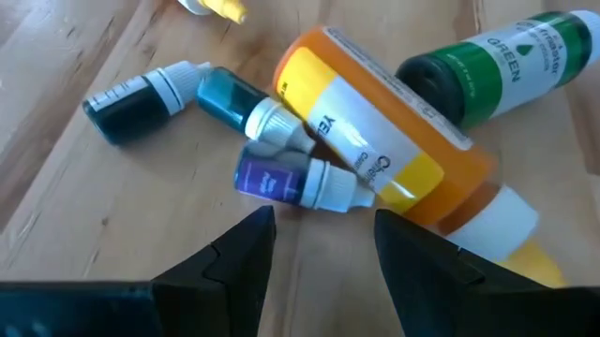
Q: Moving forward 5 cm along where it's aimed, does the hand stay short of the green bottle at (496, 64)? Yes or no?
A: No.
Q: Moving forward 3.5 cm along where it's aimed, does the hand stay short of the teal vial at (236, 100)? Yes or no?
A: No.
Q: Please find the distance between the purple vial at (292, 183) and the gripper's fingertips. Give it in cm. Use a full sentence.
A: The purple vial at (292, 183) lies roughly 2.2 cm from the fingertips.
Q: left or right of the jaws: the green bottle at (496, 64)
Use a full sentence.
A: From the hand's current position, the green bottle at (496, 64) is to the right.
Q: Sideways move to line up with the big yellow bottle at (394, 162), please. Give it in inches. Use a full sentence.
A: Seen from the wrist camera, the big yellow bottle at (394, 162) is offset from the fingertips by 0.7 in right.
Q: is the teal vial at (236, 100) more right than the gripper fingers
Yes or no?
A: No.
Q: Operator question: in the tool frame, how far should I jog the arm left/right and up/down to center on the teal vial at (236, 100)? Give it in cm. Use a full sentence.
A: To line the gripper up with the teal vial at (236, 100) in its own frame, it should move 3.4 cm left and 4.1 cm up.
